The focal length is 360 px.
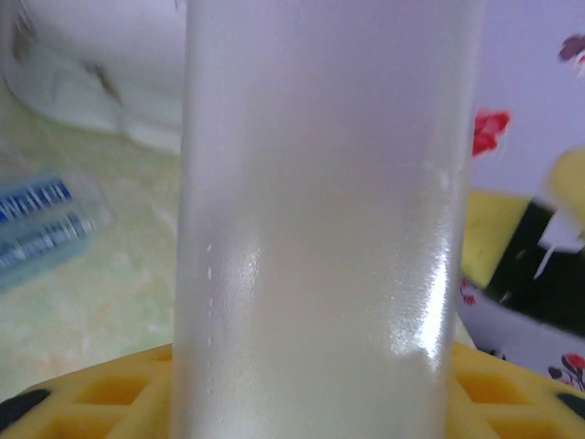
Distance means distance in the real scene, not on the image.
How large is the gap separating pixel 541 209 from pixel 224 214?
0.212 metres

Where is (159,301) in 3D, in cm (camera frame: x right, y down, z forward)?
(-11.2, 6.9, 30.2)

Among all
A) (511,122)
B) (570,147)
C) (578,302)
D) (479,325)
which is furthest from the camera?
(479,325)

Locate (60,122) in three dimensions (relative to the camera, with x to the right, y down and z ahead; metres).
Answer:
(-0.199, -0.083, 0.305)

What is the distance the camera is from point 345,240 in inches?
1.99

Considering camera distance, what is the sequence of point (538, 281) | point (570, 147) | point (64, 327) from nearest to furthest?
point (538, 281) → point (64, 327) → point (570, 147)

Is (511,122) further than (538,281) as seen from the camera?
Yes

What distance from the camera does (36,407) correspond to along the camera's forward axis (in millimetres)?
54

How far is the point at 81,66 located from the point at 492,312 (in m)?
0.694

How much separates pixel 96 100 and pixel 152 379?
283mm

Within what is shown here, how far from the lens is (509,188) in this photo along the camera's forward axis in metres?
0.565

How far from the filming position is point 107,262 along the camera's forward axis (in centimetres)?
28.8

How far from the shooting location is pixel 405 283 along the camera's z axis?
0.172 ft

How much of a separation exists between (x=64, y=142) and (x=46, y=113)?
2.6cm

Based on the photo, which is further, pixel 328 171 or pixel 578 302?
pixel 578 302

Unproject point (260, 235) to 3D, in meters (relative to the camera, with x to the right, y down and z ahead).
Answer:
(-0.005, 0.002, 0.052)

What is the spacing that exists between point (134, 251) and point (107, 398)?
262 millimetres

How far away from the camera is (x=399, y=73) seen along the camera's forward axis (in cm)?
5.0

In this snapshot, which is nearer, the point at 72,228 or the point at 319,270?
the point at 319,270

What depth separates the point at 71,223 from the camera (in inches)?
9.00

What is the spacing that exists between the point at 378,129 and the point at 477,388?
0.164ft

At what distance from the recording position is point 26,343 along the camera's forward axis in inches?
9.31

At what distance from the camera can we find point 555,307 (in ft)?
0.582
